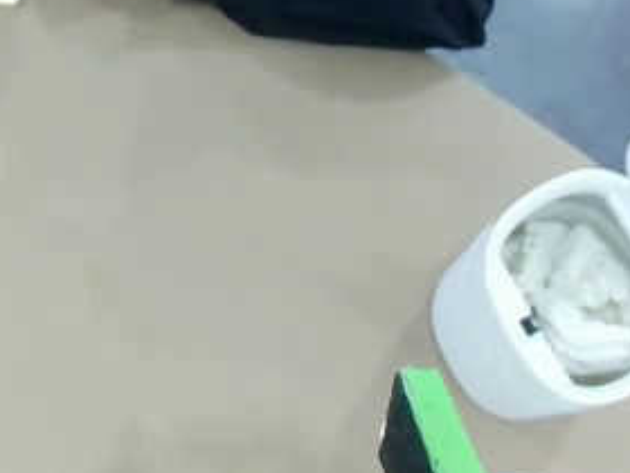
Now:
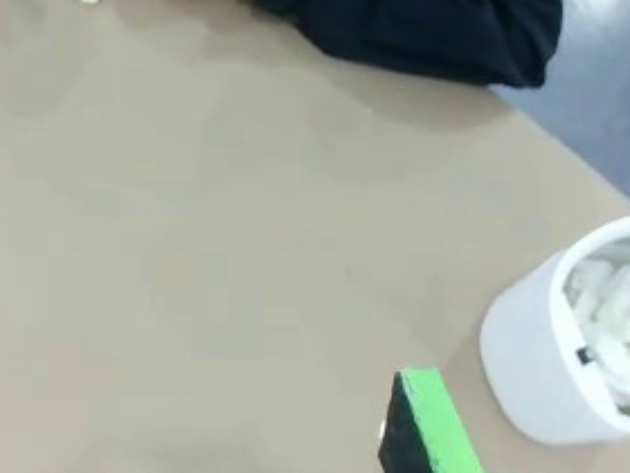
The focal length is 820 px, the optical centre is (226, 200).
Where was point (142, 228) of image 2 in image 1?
[72, 229]
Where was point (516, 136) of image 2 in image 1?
[459, 100]
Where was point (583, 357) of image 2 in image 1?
[529, 326]
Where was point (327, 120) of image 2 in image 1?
[256, 101]
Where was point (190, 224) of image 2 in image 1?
[120, 220]
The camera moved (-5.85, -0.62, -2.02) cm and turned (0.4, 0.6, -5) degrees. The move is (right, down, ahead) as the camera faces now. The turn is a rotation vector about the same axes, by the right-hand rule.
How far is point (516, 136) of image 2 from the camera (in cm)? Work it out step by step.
Match in image 1: (459, 100)
Lens distortion: too large to triangulate
Depth: about 65.3 cm
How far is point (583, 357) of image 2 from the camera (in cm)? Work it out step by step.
Match in image 1: (529, 326)
Lens distortion: too large to triangulate
Depth: about 46.1 cm
